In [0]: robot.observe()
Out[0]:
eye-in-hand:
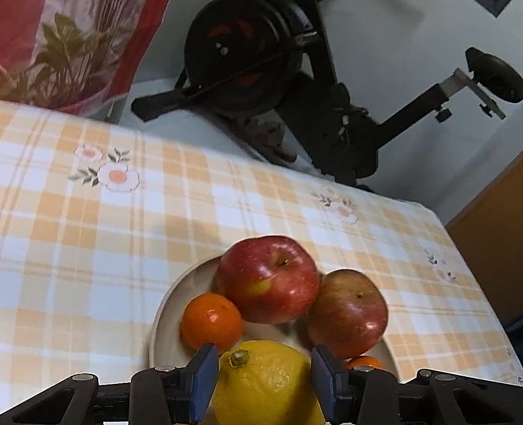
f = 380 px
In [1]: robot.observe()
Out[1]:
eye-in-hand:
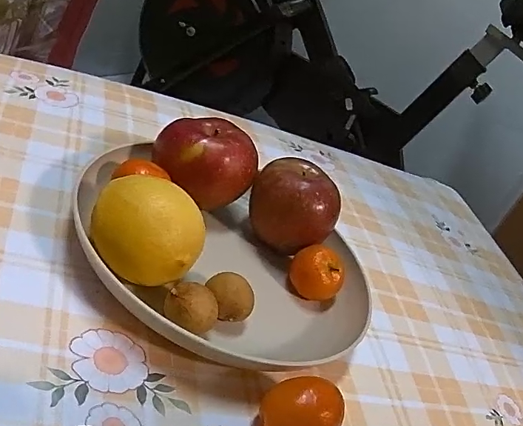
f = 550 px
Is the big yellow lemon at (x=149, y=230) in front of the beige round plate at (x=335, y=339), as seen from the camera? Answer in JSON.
{"answer": true}
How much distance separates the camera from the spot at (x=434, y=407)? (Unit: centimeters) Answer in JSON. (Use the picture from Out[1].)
{"answer_cm": 34.1}
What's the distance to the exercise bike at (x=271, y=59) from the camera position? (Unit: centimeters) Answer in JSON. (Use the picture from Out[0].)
{"answer_cm": 116.7}
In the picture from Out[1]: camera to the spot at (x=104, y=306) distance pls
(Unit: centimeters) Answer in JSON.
{"answer_cm": 27.7}
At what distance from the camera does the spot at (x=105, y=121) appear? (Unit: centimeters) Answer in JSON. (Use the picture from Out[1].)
{"answer_cm": 43.6}
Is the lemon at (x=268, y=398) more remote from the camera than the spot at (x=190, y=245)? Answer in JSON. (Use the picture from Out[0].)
{"answer": false}
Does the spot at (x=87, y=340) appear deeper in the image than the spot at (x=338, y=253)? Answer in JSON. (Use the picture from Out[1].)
{"answer": false}
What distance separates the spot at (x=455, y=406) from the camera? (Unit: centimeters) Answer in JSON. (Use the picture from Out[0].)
{"answer_cm": 7.0}
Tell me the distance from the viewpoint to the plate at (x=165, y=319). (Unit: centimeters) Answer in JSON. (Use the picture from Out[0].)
{"answer_cm": 21.4}
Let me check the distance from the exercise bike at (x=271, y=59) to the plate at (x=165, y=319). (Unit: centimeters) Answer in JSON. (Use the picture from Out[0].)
{"answer_cm": 111.4}
